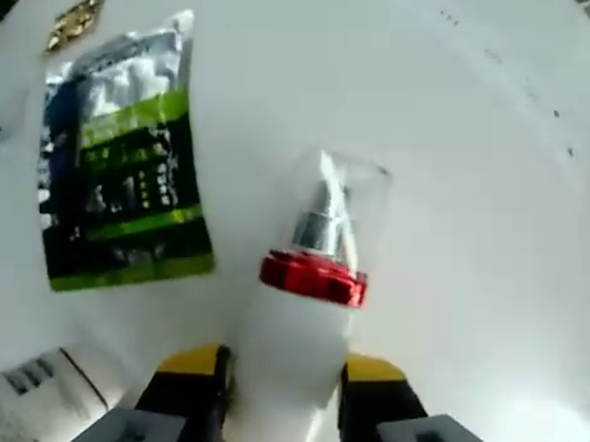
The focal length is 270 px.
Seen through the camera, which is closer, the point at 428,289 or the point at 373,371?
the point at 373,371

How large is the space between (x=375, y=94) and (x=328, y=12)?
2.55 inches

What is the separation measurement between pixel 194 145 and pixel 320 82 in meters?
0.070

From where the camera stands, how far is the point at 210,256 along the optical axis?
0.389ft

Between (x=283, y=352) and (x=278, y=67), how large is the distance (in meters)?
0.131

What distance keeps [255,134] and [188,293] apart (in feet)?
0.268

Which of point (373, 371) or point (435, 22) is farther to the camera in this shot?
point (435, 22)

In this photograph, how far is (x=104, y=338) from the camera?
0.378 ft

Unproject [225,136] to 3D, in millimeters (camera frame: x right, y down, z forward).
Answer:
(-33, -40, 123)

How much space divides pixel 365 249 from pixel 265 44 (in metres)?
0.120

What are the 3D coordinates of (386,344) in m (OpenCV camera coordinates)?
(0.046, 0.061, 0.120)

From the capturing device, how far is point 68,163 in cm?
11.7

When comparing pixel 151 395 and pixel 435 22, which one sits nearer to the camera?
pixel 151 395

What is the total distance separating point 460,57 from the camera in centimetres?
13.1

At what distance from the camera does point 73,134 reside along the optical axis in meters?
0.118

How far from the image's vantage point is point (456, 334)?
121 mm

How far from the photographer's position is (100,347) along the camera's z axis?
0.115 meters

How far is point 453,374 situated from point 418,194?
105mm

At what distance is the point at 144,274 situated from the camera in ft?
0.383

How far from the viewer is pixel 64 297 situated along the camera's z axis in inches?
4.54

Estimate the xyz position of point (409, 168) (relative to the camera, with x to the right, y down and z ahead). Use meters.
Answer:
(0.056, -0.026, 0.125)
